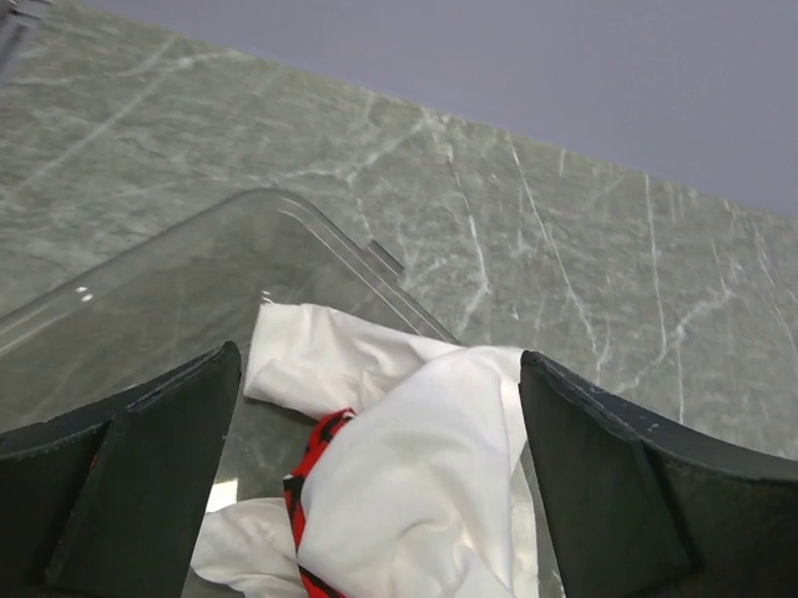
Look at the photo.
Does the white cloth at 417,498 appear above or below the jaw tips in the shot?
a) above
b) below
b
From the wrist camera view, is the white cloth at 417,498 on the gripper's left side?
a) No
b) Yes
a
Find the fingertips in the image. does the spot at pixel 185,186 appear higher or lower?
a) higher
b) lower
a
